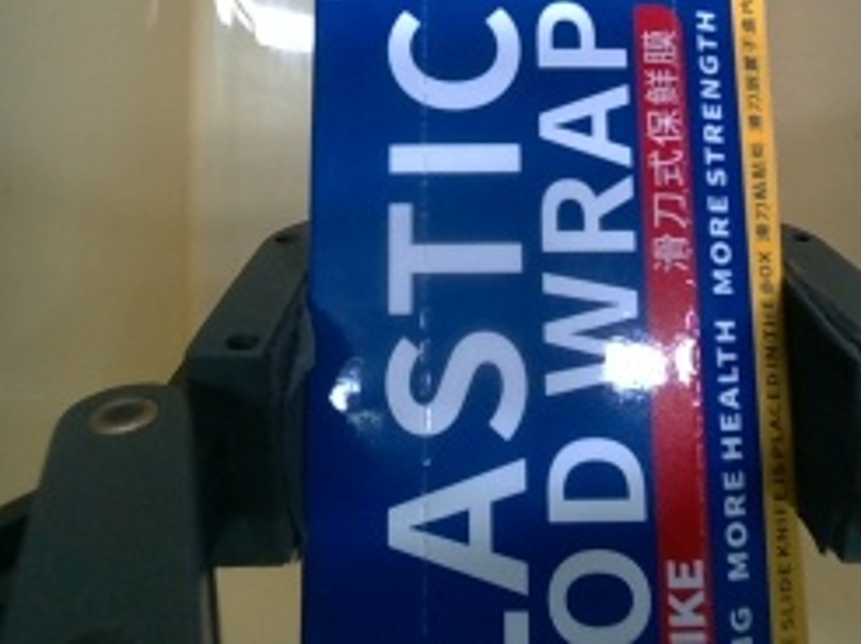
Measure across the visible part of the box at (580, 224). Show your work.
Real span ≈ 5.2 cm
Endpoints: (313, 224), (775, 224)
Span in the image = 775 - 313 = 462 px
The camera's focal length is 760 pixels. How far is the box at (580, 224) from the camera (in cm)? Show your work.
Depth = focal length · real span / span in the image = 760 · 5.2 / 462 = 8.6 cm
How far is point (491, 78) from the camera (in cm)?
8.7
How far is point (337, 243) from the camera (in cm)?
8.4
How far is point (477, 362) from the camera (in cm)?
8.3
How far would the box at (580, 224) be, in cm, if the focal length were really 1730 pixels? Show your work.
Depth = focal length · real span / span in the image = 1730 · 5.2 / 462 = 19.5 cm
